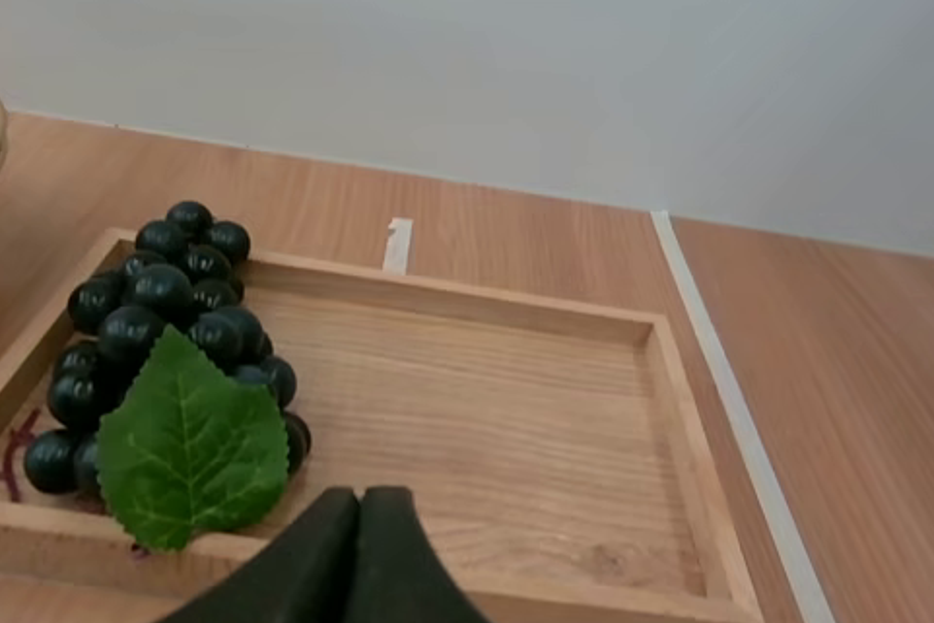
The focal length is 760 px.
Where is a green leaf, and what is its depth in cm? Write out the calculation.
Pixel: (189, 443)
Edge pixels: (133, 538), (243, 383)
Apparent size = √((243 - 133)² + (538 - 383)²) = 190 px
True size ≈ 5.2 cm
Depth = focal length · true size / apparent size = 760 · 5.2 / 190 = 20.8 cm
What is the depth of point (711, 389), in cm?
35.7
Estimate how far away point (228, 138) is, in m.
0.478
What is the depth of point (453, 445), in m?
0.289
